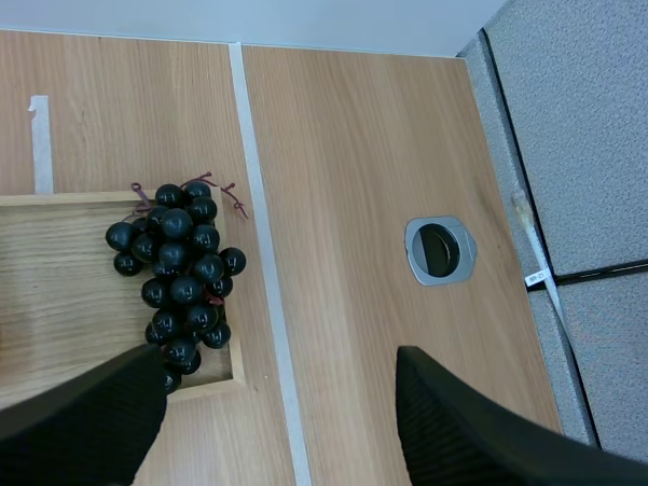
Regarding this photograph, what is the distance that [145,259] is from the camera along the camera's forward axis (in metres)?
0.296

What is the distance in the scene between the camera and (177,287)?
0.283 metres

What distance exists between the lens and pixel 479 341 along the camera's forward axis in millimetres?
413

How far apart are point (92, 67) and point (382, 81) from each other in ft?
0.914

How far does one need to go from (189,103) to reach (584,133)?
1.168 feet

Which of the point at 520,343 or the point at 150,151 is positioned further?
the point at 520,343

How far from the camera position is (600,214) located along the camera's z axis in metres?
0.368

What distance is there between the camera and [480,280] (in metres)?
0.431

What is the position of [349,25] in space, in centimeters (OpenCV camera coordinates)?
(2.5, -21.4, 41.1)

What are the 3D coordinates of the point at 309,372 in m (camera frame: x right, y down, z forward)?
(-0.012, 0.110, 0.354)

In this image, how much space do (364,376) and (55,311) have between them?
0.249 meters

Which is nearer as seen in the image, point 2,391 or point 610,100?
point 2,391

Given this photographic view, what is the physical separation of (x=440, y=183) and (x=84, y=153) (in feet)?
1.099

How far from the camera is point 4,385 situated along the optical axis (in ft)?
0.919

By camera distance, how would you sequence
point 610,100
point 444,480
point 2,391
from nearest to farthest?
1. point 444,480
2. point 2,391
3. point 610,100

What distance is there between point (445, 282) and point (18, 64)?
1.375ft

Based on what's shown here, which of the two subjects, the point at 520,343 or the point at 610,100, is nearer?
the point at 610,100

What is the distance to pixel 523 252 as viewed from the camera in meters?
0.445

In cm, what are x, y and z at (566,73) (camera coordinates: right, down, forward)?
(22.2, -15.5, 37.9)

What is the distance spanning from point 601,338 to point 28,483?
44.1cm

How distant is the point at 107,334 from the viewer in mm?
307

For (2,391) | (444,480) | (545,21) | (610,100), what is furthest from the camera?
(545,21)

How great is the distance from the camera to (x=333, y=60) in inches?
17.28
